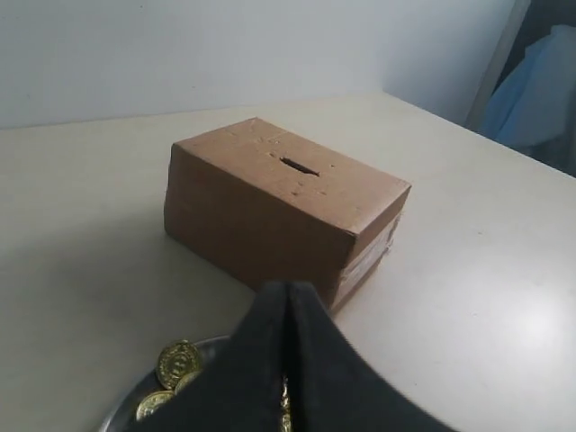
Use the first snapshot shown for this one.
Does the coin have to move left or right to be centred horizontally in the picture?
right

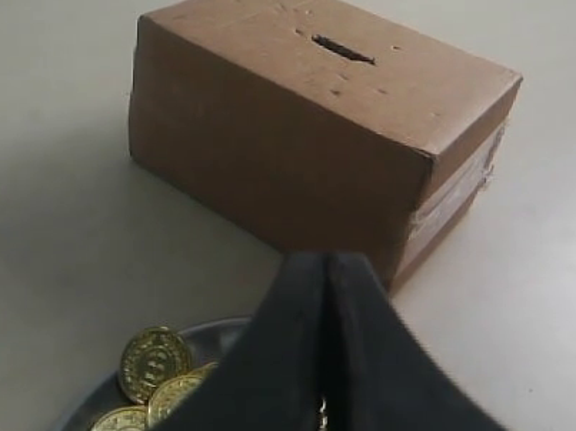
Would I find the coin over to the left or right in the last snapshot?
left

